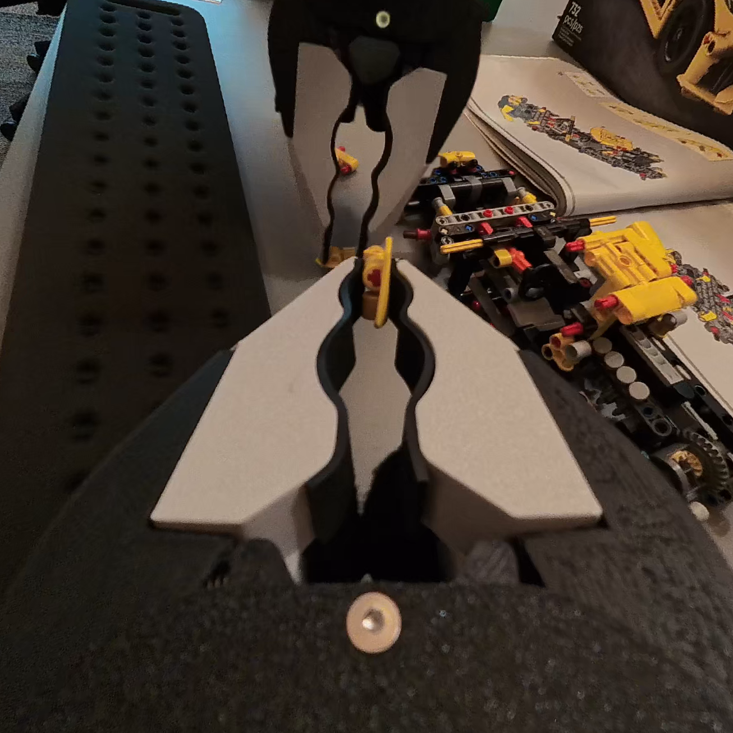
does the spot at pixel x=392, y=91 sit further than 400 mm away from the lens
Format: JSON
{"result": false}
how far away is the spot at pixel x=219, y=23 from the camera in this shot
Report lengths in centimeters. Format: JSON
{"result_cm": 38.9}
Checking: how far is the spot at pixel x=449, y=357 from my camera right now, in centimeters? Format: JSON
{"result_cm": 9.3}
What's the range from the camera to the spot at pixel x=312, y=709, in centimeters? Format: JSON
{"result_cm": 4.8}
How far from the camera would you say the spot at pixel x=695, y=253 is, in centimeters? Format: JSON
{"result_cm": 30.9}
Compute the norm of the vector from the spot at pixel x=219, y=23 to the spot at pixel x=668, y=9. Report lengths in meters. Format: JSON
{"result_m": 0.427}
